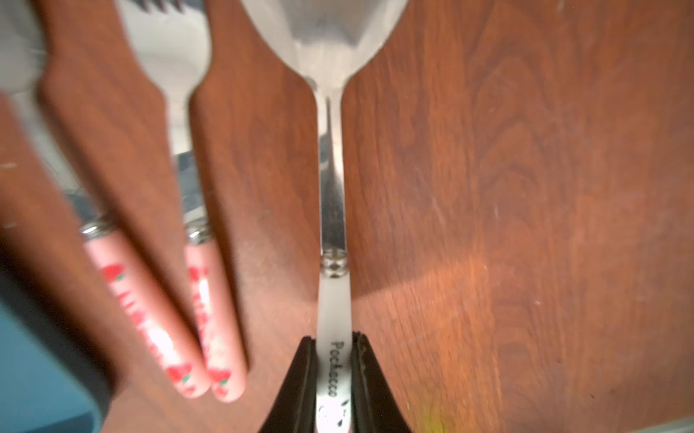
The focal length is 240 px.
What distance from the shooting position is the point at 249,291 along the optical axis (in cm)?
10.3

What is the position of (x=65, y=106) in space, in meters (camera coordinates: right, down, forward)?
(-0.084, -0.031, 0.075)

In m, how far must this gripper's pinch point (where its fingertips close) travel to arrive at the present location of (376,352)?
0.032

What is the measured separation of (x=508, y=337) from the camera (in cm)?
11.9

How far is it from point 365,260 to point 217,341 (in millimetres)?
67

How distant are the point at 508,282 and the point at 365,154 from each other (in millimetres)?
84

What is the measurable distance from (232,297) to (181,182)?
5.0 cm

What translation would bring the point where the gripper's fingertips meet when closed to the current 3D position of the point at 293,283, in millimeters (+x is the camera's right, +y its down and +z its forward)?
(-19, -23, 7)

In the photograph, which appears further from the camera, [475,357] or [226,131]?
[475,357]

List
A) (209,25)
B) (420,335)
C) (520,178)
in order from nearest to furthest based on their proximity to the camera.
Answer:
(209,25) < (520,178) < (420,335)

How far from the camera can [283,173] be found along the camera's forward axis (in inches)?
3.34

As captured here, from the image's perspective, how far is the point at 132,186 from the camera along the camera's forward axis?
0.277 ft

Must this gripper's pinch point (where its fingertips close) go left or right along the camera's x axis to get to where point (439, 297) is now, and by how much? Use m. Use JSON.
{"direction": "right", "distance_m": 0.045}

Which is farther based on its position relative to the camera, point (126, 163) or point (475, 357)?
point (475, 357)

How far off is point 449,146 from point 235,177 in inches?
2.96

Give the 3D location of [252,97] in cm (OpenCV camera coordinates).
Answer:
(-2.7, -3.4, 7.6)

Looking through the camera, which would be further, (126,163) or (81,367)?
(81,367)

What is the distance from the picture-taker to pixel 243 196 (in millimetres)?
88

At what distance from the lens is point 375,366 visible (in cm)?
7.8

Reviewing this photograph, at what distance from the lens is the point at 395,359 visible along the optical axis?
0.121 m

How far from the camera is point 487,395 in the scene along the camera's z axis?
135 millimetres

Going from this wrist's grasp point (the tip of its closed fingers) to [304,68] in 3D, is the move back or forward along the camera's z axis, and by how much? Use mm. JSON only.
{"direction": "back", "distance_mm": 23}

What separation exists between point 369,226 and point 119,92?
9.0 centimetres

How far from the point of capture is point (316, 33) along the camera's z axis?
0.223 feet

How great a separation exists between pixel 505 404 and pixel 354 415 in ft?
0.402

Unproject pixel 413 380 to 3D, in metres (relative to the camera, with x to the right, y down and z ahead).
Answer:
(0.040, 0.082, 0.128)

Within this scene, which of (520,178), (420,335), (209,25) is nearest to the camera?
(209,25)
